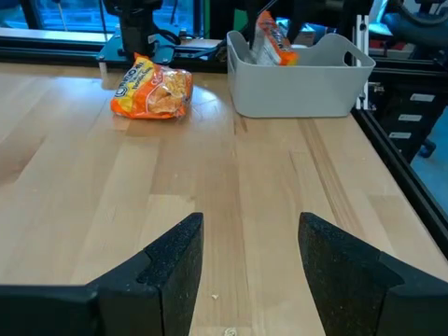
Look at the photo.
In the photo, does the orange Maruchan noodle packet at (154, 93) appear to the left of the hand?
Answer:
Yes
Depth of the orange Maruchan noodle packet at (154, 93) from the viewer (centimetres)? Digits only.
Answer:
40.1
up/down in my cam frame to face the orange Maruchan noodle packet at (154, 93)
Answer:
up
